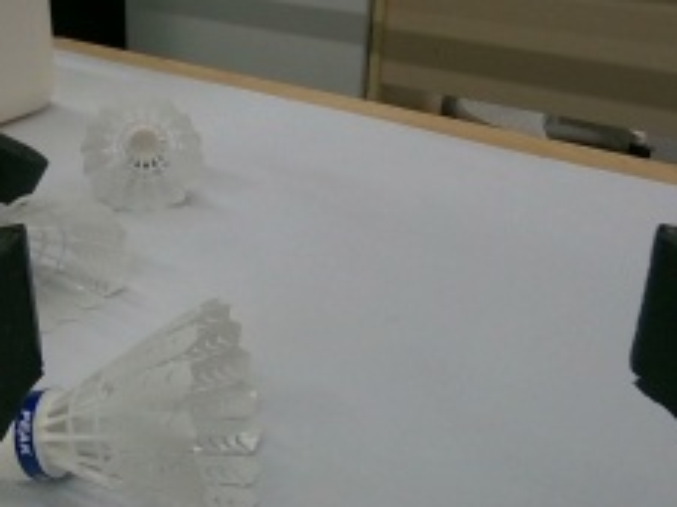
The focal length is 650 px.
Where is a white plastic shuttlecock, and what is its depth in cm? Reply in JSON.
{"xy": [144, 141], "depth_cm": 34.4}
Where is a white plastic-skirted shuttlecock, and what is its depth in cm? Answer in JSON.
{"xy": [79, 246], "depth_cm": 28.6}
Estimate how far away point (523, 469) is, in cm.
20.1
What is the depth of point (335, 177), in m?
0.393
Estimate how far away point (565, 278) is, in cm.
29.9
